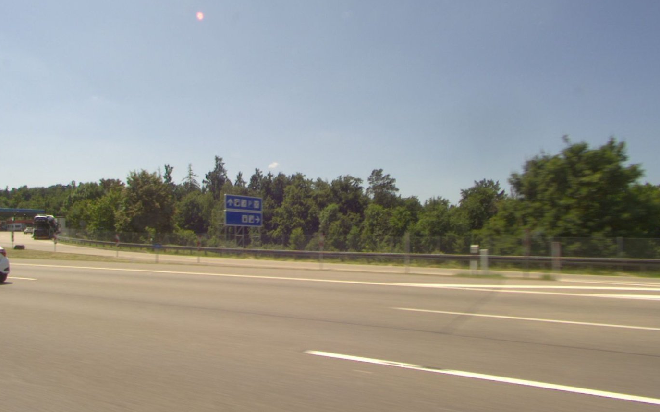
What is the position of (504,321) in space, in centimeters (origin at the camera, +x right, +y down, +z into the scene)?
(283, 184, 805)

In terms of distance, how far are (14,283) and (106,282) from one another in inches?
104

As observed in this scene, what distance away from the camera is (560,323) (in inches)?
320

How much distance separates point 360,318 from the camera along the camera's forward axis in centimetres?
812

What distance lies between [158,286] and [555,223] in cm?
2115

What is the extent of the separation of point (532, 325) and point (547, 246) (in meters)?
19.5

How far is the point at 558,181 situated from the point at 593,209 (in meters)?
2.90

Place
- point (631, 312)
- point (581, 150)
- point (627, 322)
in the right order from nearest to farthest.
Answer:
point (627, 322) < point (631, 312) < point (581, 150)

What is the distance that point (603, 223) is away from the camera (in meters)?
25.7

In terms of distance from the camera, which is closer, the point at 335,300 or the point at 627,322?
the point at 627,322

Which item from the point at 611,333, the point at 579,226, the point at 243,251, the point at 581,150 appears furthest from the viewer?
the point at 243,251

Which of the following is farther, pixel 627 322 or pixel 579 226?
pixel 579 226

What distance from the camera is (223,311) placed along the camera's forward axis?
8584 mm

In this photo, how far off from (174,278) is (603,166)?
2222 cm

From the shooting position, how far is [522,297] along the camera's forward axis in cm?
1108

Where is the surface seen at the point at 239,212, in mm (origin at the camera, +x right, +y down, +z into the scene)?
(-7983, 516, 40699)

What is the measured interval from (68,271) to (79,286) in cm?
546

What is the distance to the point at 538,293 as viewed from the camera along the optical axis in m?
11.7

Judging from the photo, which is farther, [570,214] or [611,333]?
[570,214]

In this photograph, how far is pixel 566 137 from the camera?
89.4 feet

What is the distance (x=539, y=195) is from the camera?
27156 mm

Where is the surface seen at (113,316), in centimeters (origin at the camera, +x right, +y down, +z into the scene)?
(-387, 189, 797)

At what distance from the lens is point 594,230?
84.4 ft
